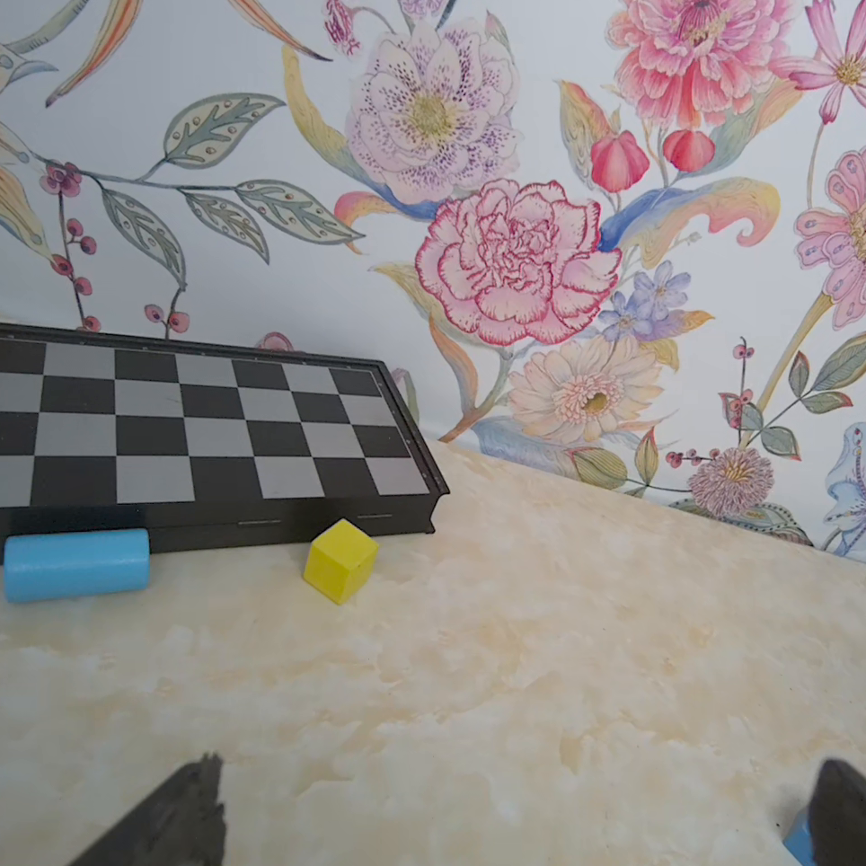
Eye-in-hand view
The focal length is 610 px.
Pushing the yellow cube at x=342, y=552 in a straight line until it touches the light blue cylinder at x=61, y=564: which way does the yellow cube at x=342, y=552 travel in the camera's view, left or right?
left
If I poke the light blue cylinder at x=61, y=564 on its left side, will it slide toward the centre of the photo?
yes
If the gripper moved right, as seen from its wrist camera, would that carry it toward the yellow cube at x=342, y=552?
no
